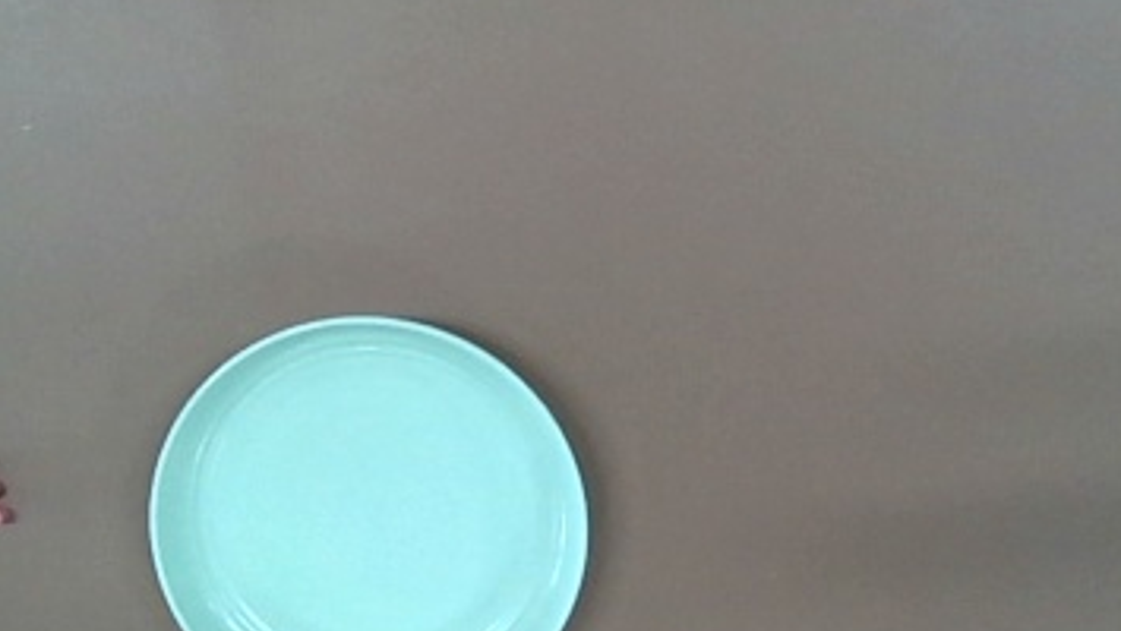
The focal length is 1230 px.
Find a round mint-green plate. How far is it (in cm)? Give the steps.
Location: (371, 537)
Endpoints: (153, 525), (585, 525)
Size in the image = 585 - 153 = 432 px
Real size ≈ 19.8 cm
Distance = focal length · real size / size in the image = 1230 · 19.8 / 432 = 56.4 cm
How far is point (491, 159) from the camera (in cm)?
54.4
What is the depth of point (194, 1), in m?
0.533
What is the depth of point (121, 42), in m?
0.537
